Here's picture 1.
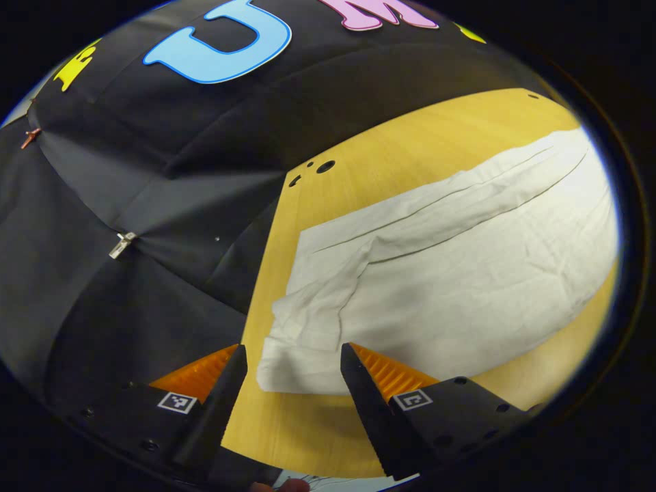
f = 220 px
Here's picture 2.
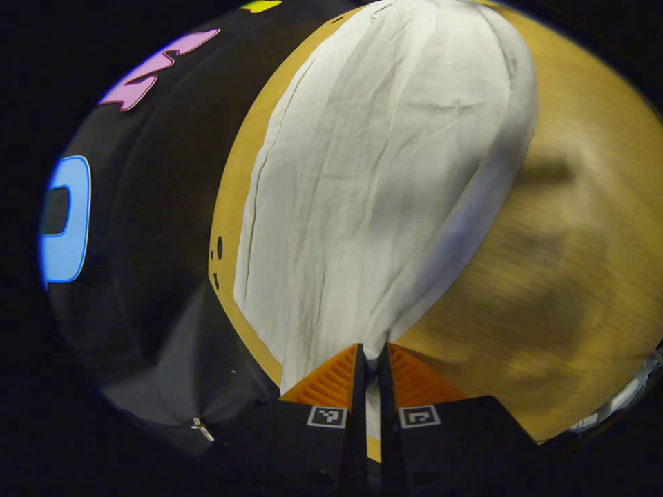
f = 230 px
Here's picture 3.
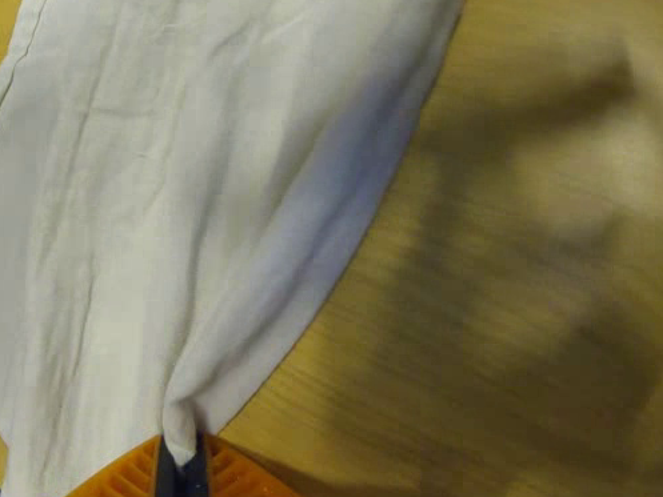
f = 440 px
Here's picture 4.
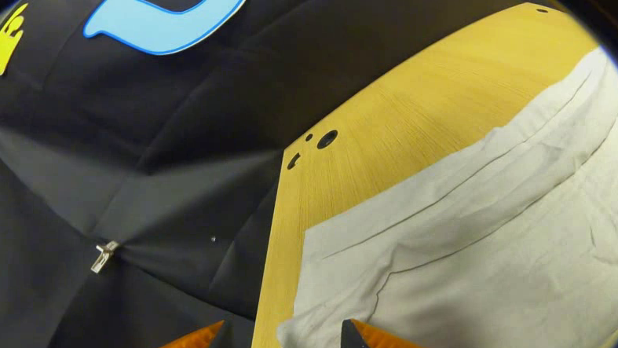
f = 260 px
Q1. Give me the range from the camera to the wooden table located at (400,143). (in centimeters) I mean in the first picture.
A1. It's roughly 36.8 centimetres from the lens.

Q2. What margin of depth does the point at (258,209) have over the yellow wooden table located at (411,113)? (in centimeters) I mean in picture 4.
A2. 27.2 centimetres farther.

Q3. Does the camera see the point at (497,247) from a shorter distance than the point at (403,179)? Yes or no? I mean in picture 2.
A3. yes

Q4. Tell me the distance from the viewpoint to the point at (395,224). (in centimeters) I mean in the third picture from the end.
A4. Close to 12.4 centimetres.

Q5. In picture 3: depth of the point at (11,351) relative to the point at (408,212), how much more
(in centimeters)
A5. Just about 8.7 centimetres.

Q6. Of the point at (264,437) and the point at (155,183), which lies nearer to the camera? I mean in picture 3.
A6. Looks like the point at (264,437).

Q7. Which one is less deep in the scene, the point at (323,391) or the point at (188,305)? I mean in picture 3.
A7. The point at (323,391), by the look of it.

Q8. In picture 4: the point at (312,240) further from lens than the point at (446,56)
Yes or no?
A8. no

